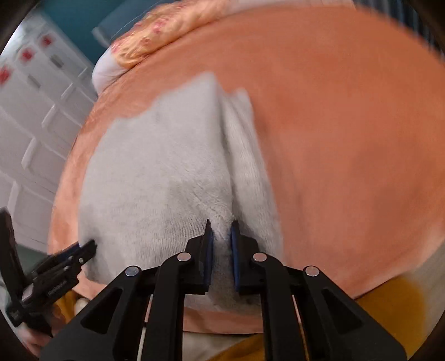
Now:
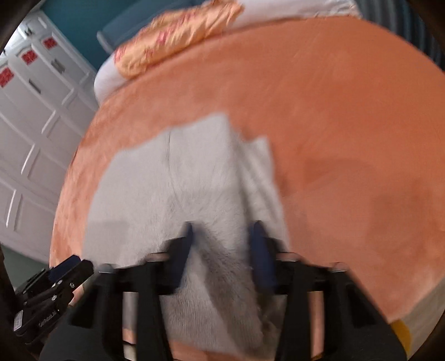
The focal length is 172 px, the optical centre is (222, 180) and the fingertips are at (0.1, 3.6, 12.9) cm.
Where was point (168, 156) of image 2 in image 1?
[159, 117]
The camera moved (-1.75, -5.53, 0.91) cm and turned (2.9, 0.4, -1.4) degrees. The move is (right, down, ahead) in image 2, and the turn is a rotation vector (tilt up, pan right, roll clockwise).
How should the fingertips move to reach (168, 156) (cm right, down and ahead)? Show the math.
Same point in image 1: (159, 117)
Lens distortion: too large to triangulate
Estimated depth ≈ 19.6 cm
Right of the camera ≈ -6.4 cm
Down from the camera ≈ -2.8 cm
Offset = (right, down, depth) - fingertips = (-6.4, -2.8, 19.6) - (0.1, 3.6, 12.9) = (-6.5, -6.4, 6.7) cm
Between the fingers? no
